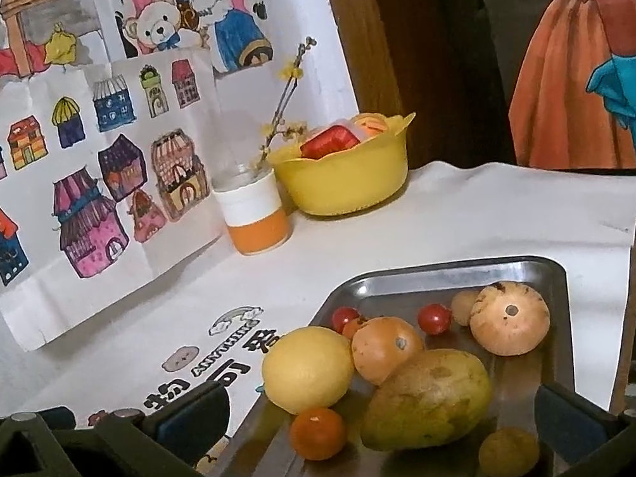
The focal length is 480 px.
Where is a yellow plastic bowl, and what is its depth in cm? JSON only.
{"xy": [345, 184], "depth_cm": 58.5}
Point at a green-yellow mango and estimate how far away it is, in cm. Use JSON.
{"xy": [427, 400], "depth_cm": 22.9}
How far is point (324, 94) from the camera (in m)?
0.758
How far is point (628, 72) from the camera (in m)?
0.694
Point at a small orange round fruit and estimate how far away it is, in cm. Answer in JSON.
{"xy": [317, 432], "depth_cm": 25.9}
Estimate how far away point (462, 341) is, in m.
0.334
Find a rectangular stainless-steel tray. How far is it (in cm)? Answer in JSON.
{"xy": [556, 341], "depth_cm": 28.0}
